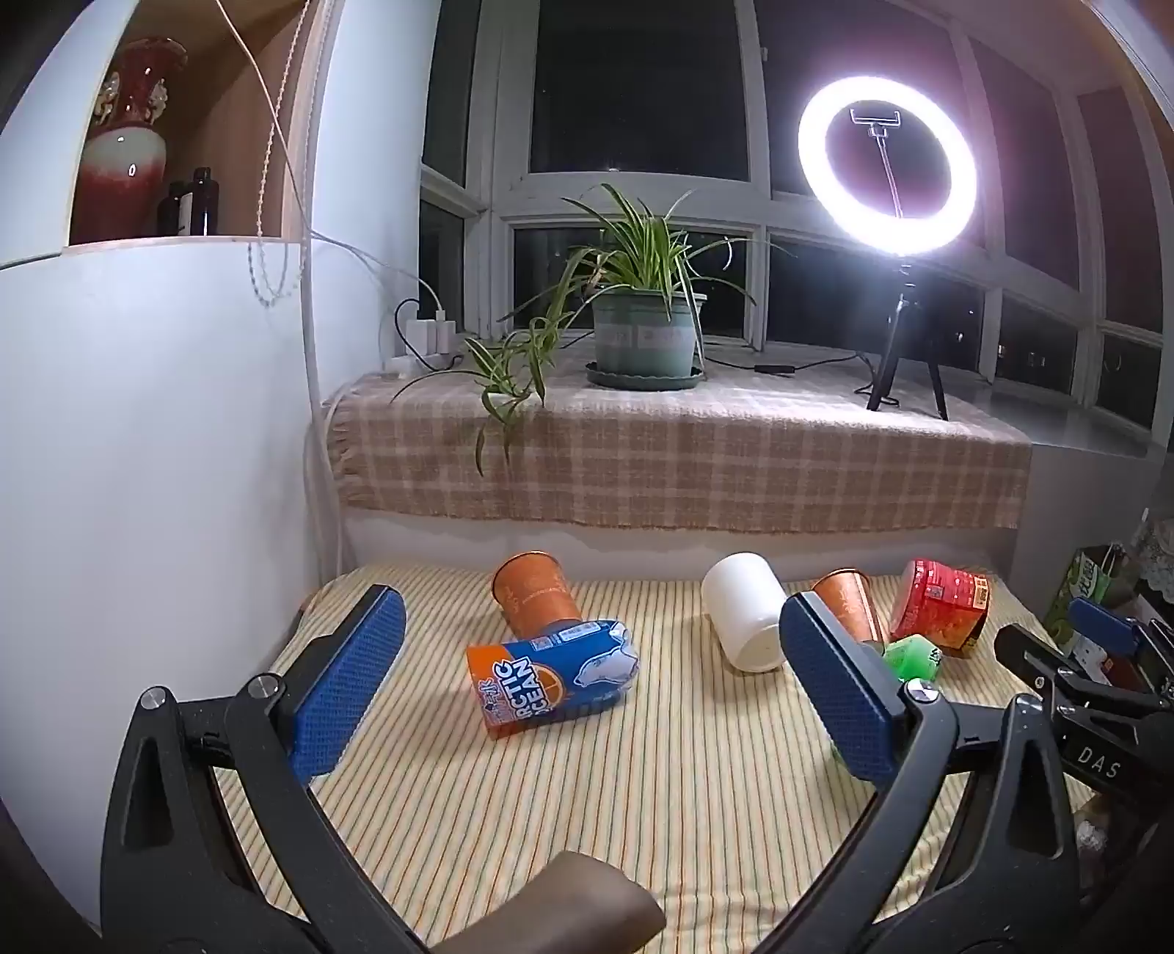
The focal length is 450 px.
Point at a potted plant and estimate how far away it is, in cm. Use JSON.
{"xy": [646, 330], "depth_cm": 49.8}
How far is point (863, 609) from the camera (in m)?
0.33
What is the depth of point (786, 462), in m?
0.43
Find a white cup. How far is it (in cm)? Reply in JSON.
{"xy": [745, 620], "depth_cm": 33.4}
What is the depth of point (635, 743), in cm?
28.5
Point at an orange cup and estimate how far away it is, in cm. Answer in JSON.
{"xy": [534, 593], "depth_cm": 37.5}
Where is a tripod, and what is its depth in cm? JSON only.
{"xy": [888, 169], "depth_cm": 39.1}
